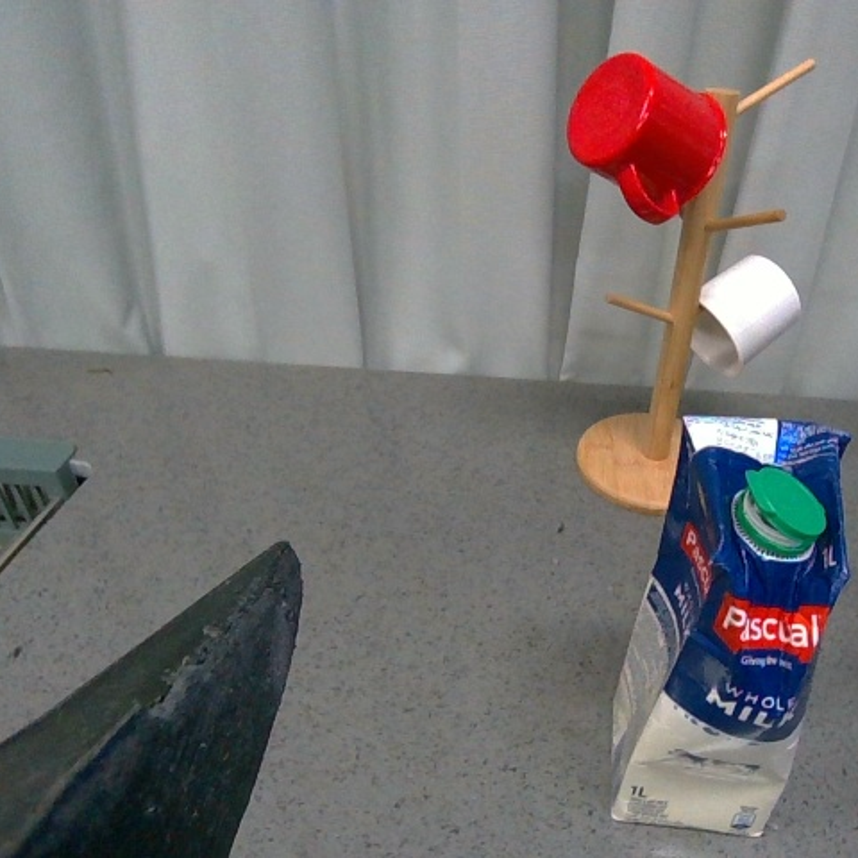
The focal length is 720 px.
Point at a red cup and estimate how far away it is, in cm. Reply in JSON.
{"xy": [647, 133], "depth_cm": 38.9}
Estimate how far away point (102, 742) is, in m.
0.062
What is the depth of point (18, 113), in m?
0.587
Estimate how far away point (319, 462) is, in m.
0.576
